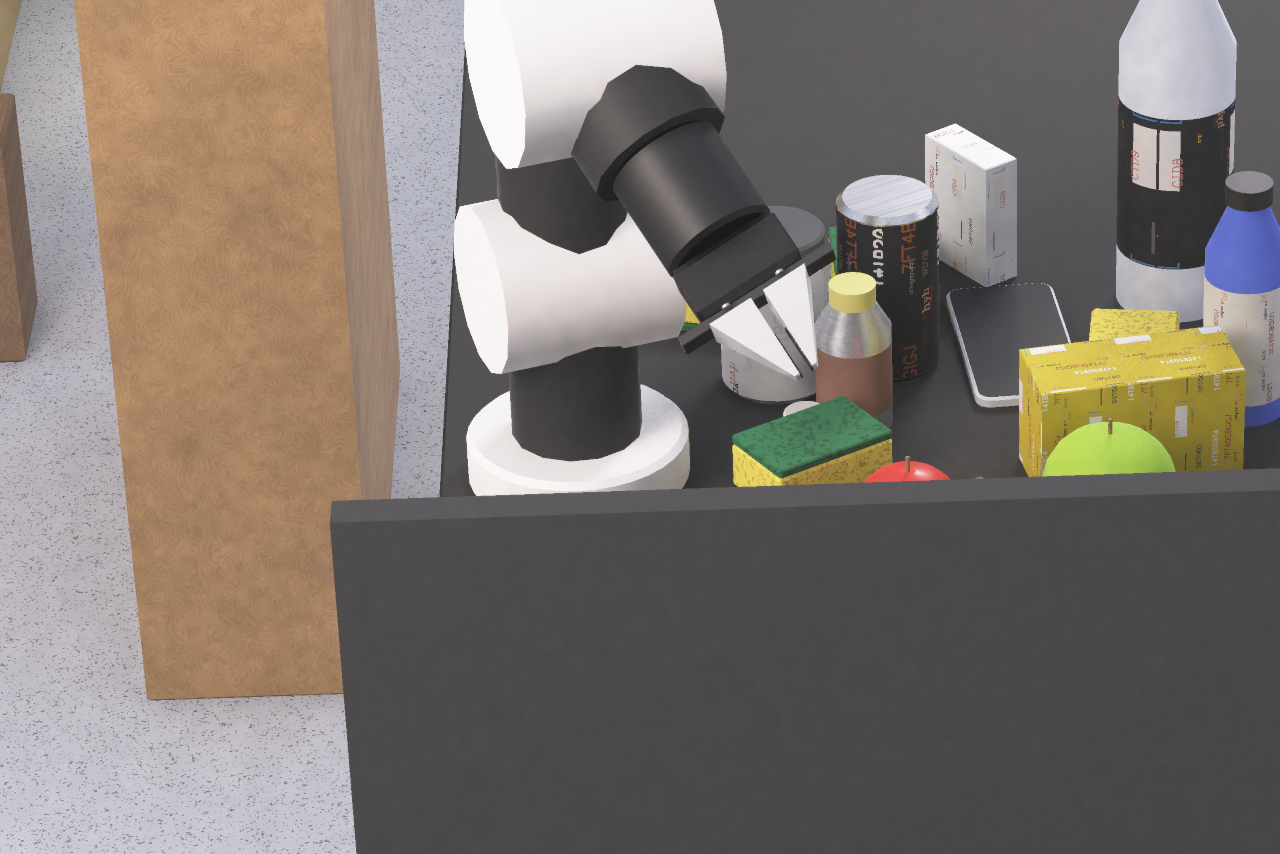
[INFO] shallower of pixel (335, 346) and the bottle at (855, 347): the bottle at (855, 347)
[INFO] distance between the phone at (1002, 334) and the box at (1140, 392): 0.21 m
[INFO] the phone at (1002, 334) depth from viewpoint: 3.27 m
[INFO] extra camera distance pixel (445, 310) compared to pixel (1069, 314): 1.90 m
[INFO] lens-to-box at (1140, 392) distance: 3.07 m
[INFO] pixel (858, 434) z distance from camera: 3.11 m
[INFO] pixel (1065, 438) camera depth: 3.04 m
